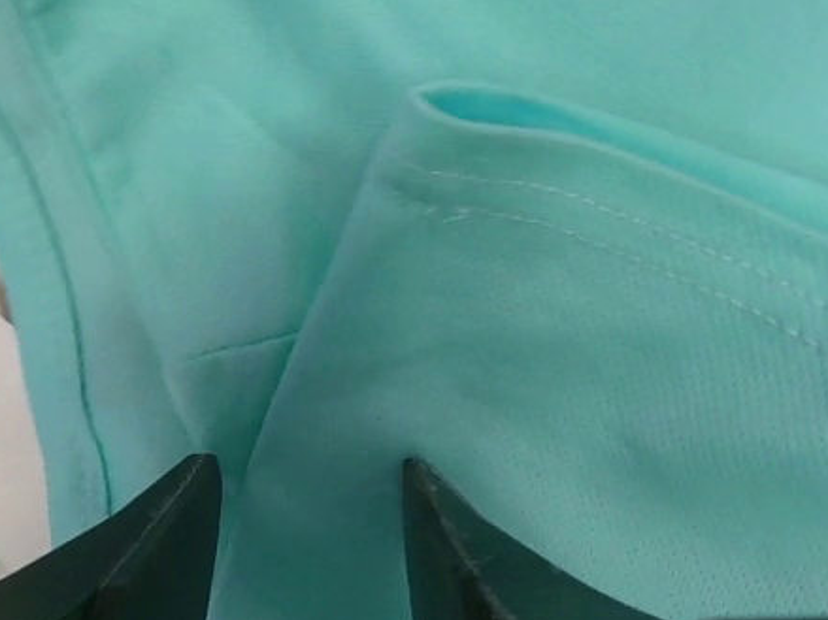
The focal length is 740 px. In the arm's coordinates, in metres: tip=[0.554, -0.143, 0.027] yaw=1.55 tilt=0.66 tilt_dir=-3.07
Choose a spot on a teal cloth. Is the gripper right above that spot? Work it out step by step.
Teal cloth: pixel (615, 274)
Going straight down, the gripper lands at: (312, 462)
Offset right in the picture ≈ 0.059 m
Offset up in the picture ≈ 0.040 m
Picture right, in the arm's axes = (cos(yaw), sin(yaw)) = (cos(1.55), sin(1.55)) = (0.021, 1.000)
Picture up, in the arm's axes = (-sin(yaw), cos(yaw)) = (-1.000, 0.021)
Move = offset right × picture right + offset up × picture up = 0.059 × (0.021, 1.000) + 0.040 × (-1.000, 0.021) = (-0.039, 0.060) m
Target = tip + move = (0.554, -0.143) + (-0.039, 0.060) = (0.515, -0.083) m
Length of the move = √((-0.039)² + 0.060²) = 0.072 m
Lined up (within 0.02 m)? 0.072 ≥ 0.02, so no
